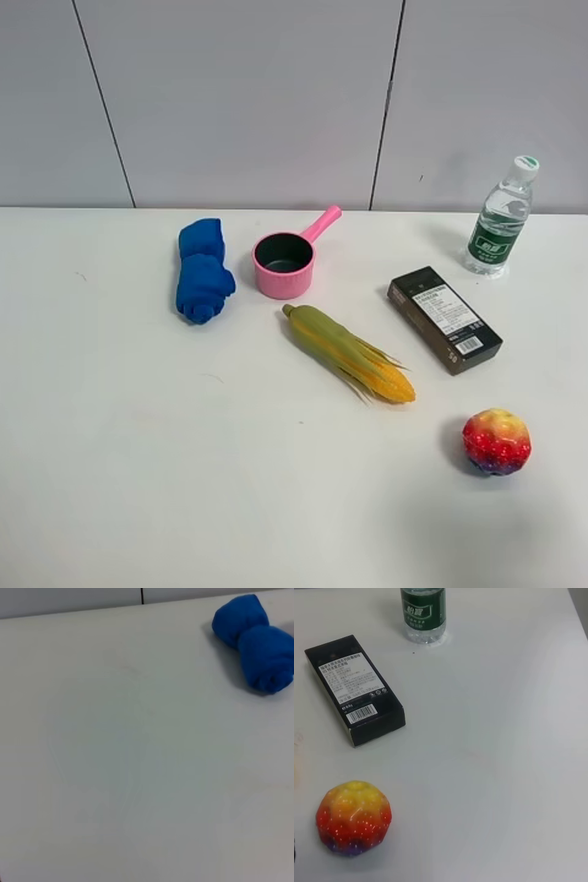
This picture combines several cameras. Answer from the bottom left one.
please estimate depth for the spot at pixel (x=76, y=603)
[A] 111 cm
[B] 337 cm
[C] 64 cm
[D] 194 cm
[C] 64 cm
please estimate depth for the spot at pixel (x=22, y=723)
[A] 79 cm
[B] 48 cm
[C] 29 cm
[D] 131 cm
[B] 48 cm
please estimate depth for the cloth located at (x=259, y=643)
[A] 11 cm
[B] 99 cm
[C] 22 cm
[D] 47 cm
[D] 47 cm
